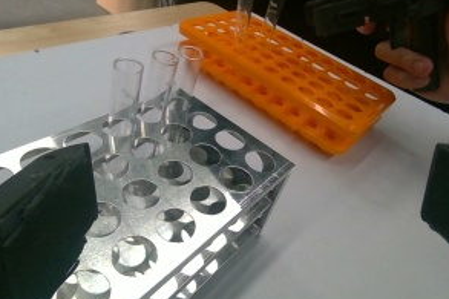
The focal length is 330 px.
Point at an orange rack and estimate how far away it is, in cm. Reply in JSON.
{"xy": [310, 91], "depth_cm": 33.9}
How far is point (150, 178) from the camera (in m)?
0.17
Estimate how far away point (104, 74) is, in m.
0.37
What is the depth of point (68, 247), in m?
0.07
